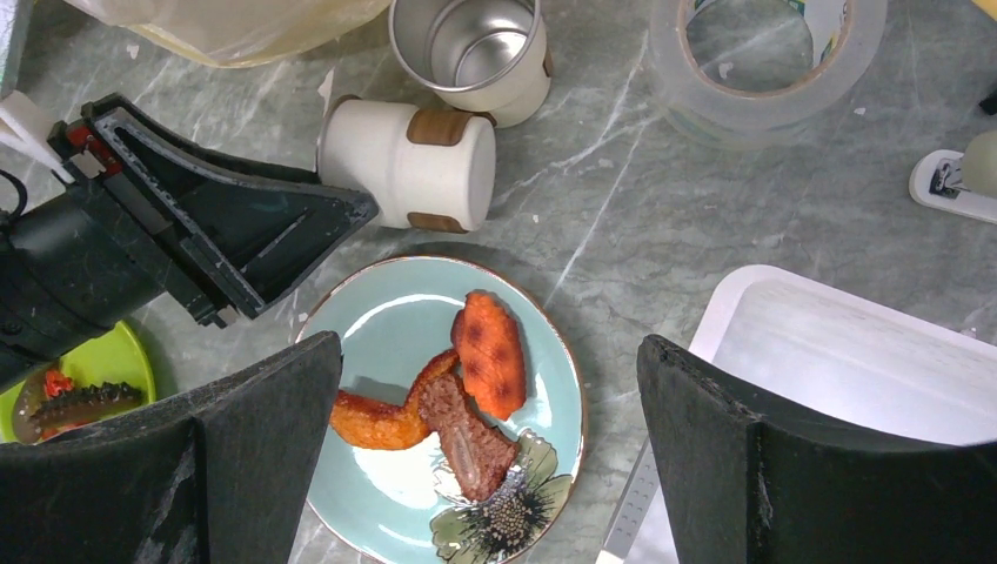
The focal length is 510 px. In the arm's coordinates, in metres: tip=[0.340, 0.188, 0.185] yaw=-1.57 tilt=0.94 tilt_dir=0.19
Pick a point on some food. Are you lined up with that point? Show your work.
Food: pixel (486, 329)
Spot straight below the gripper: (571, 323)
Offset right in the image ≈ -0.046 m
Offset up in the image ≈ -0.003 m
Image right, in the arm's axes = (cos(yaw), sin(yaw)) = (cos(-1.57), sin(-1.57)) = (0.001, -1.000)
Image up, in the arm's axes = (-sin(yaw), cos(yaw)) = (1.000, 0.001)
Move = offset right × image right + offset up × image up = -0.046 × (0.001, -1.000) + (-0.003) × (1.000, 0.001) = (-0.003, 0.046) m
New position = tip + move = (0.340, 0.188) + (-0.003, 0.046) = (0.337, 0.234) m
Length of the move = √((-0.003)² + 0.046²) = 0.046 m
Lined up (within 0.02 m)? 0.046 ≥ 0.02, so no
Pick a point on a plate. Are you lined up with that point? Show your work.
Plate: pixel (382, 499)
Spot straight below the gripper: (571, 323)
Offset right in the image ≈ -0.123 m
Offset up in the image ≈ -0.116 m
Image right, in the arm's axes = (cos(yaw), sin(yaw)) = (cos(-1.57), sin(-1.57)) = (0.001, -1.000)
Image up, in the arm's axes = (-sin(yaw), cos(yaw)) = (1.000, 0.001)
Move = offset right × image right + offset up × image up = -0.123 × (0.001, -1.000) + (-0.116) × (1.000, 0.001) = (-0.116, 0.123) m
New position = tip + move = (0.340, 0.188) + (-0.116, 0.123) = (0.224, 0.311) m
Length of the move = √((-0.116)² + 0.123²) = 0.169 m
Lined up (within 0.02 m)? 0.169 ≥ 0.02, so no
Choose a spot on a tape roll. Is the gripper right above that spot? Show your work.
Tape roll: pixel (731, 118)
Spot straight below the gripper: (571, 323)
Offset right in the image ≈ 0.088 m
Offset up in the image ≈ 0.105 m
Image right, in the arm's axes = (cos(yaw), sin(yaw)) = (cos(-1.57), sin(-1.57)) = (0.001, -1.000)
Image up, in the arm's axes = (-sin(yaw), cos(yaw)) = (1.000, 0.001)
Move = offset right × image right + offset up × image up = 0.088 × (0.001, -1.000) + 0.105 × (1.000, 0.001) = (0.105, -0.088) m
New position = tip + move = (0.340, 0.188) + (0.105, -0.088) = (0.445, 0.100) m
Length of the move = √(0.105² + (-0.088)²) = 0.137 m
Lined up (within 0.02 m)? 0.137 ≥ 0.02, so no
